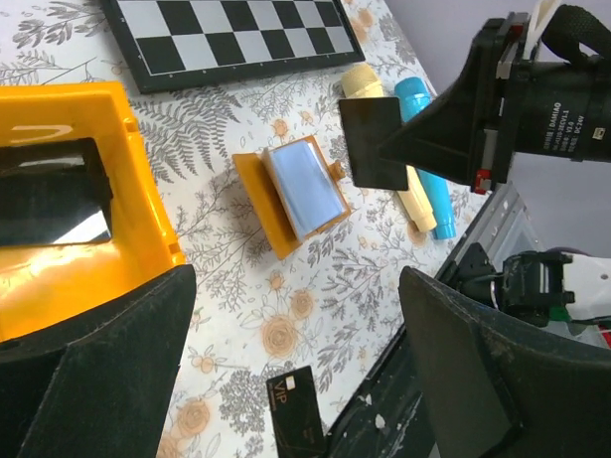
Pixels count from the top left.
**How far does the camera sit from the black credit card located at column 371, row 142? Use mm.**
330 millimetres

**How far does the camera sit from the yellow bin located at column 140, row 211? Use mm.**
276 millimetres

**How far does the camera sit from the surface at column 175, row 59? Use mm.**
359 millimetres

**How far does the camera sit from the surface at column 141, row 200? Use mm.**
268 millimetres

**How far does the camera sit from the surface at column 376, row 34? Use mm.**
591 millimetres

